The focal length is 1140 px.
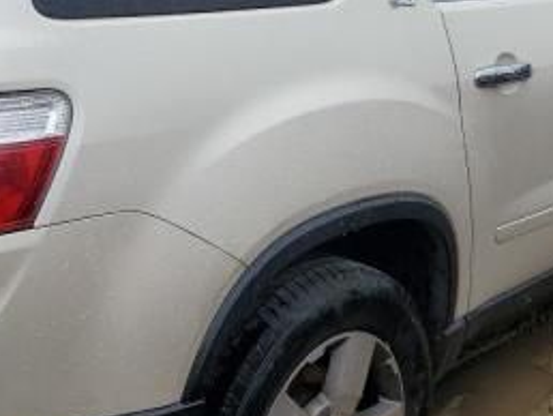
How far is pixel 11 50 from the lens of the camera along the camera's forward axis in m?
1.82

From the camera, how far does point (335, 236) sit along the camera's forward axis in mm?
2389

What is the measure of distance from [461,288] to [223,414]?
36.1 inches

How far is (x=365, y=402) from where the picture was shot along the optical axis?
105 inches

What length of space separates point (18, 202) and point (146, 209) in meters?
0.24

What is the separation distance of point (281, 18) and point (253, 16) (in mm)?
73

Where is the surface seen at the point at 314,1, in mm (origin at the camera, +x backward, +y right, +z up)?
(-2360, 77, 429)

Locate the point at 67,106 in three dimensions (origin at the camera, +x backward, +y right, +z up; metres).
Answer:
(-1.87, -0.35, 0.17)

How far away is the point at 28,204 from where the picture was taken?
6.02 ft

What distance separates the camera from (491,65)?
278cm

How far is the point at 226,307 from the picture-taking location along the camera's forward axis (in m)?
2.13

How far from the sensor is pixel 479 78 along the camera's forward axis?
107 inches

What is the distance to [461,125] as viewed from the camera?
269 cm

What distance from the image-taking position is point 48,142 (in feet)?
6.05

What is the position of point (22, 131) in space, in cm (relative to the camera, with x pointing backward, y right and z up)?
(-182, -41, 12)

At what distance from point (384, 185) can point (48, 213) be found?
88cm
